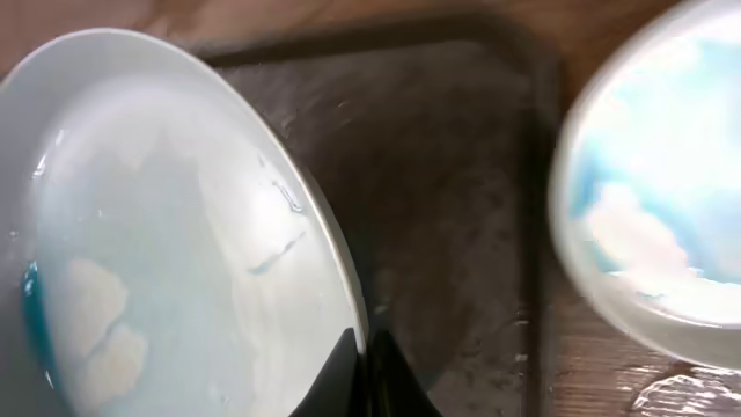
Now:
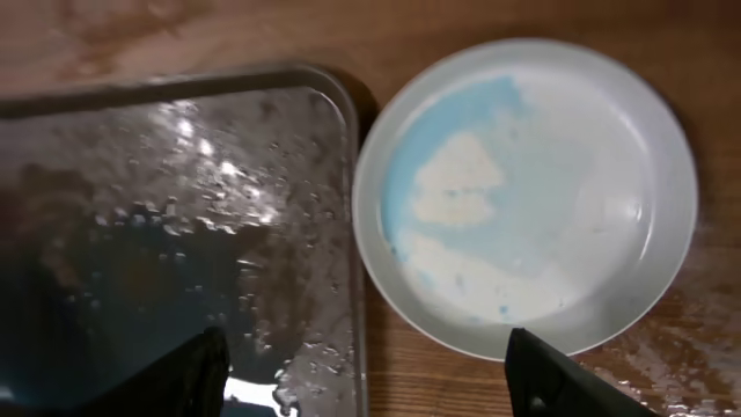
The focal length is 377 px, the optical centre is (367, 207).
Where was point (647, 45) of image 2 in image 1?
out of view
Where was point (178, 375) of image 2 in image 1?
on the gripper
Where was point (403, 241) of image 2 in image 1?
[598, 235]
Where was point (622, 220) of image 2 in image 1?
out of view
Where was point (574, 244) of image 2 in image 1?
out of view
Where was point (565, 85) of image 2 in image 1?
out of view
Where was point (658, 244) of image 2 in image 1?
out of view
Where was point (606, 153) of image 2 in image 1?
out of view
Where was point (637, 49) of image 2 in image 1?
out of view
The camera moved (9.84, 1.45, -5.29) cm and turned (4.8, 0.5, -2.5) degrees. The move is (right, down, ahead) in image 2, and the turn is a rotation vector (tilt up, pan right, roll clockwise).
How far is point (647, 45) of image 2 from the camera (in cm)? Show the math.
Match in image 1: out of view, so can't triangulate
Depth by eye ≈ 22.0 cm
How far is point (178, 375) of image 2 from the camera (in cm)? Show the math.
Match in image 1: it moves with the camera, so can't triangulate
Depth by eye ≈ 7.1 cm
